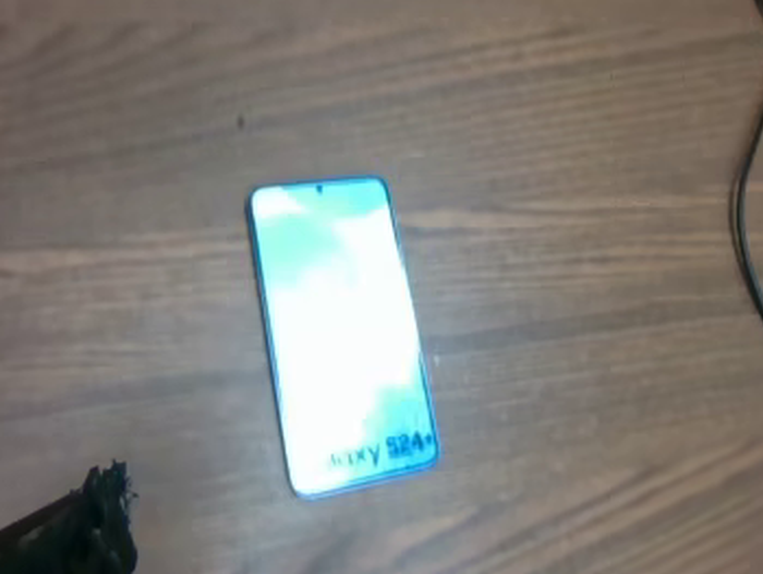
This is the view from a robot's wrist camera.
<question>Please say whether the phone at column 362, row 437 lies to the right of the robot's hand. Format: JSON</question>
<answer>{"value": false}</answer>
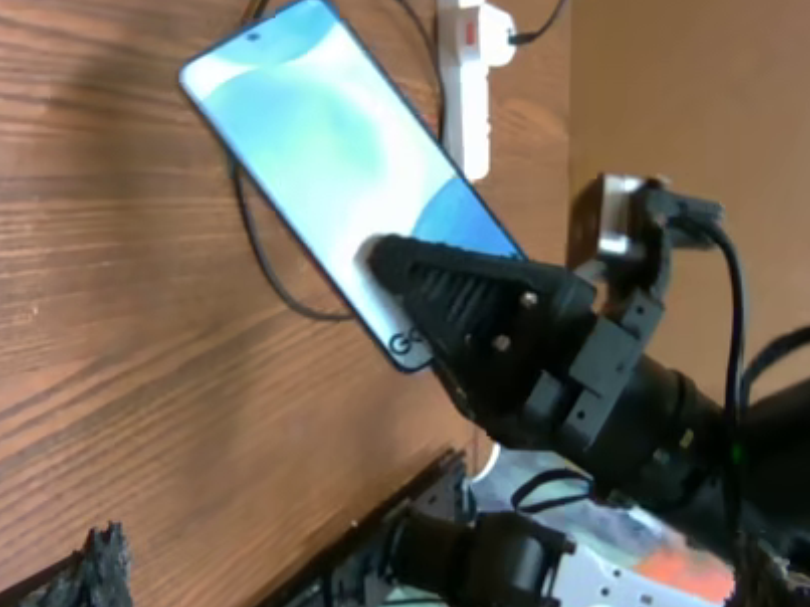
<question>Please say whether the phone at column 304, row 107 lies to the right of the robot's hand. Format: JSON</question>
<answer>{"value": false}</answer>
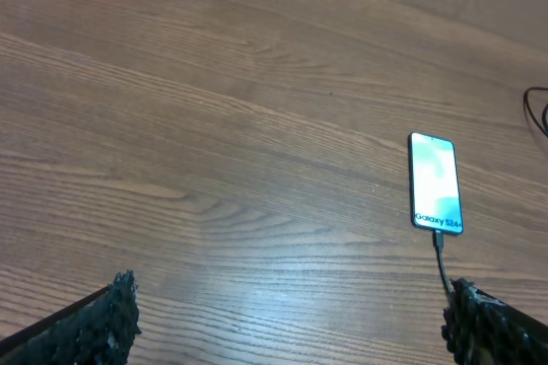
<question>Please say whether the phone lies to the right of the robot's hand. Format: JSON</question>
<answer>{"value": true}</answer>
